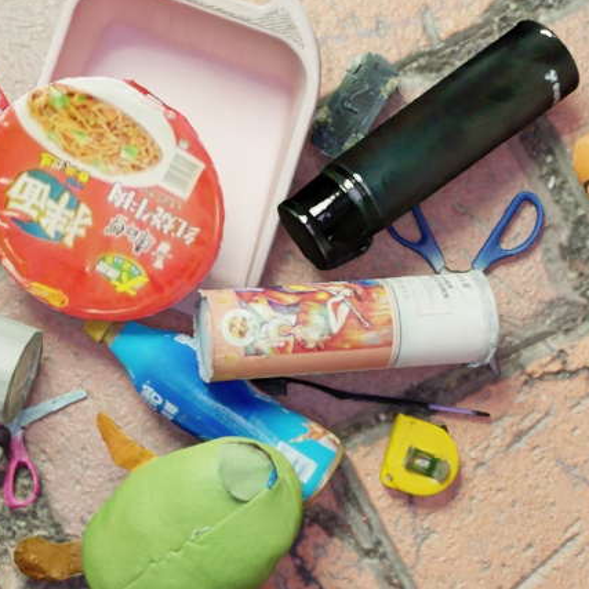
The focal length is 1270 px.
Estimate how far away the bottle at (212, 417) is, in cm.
98.2
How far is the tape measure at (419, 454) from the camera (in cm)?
97.7
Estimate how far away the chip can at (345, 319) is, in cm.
94.2
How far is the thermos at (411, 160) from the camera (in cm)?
96.6
